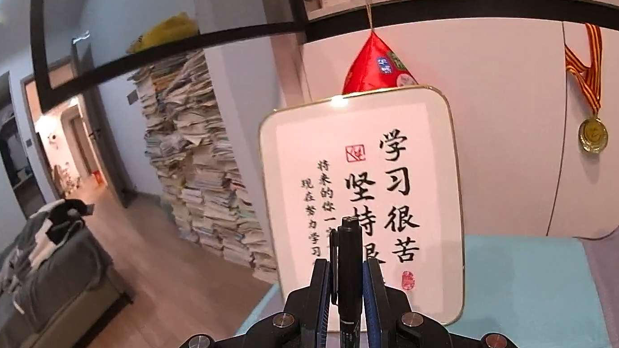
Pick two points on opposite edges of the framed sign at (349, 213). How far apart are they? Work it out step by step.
Physical size ≈ 19.1 cm
Endpoints: (269, 222), (460, 201)
Size in pixels = sqrt((460 - 269)^2 + (222 - 201)^2) = 192 px
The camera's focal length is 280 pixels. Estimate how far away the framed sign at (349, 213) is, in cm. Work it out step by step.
Distance from the camera = focal length * physical size / size in pixels = 280 * 19.1 / 192 = 27.9 cm
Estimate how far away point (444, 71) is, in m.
0.431
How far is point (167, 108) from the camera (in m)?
0.941
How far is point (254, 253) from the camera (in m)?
1.090
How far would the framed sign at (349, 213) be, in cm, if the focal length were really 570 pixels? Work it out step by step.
Distance from the camera = focal length * physical size / size in pixels = 570 * 19.1 / 192 = 56.7 cm
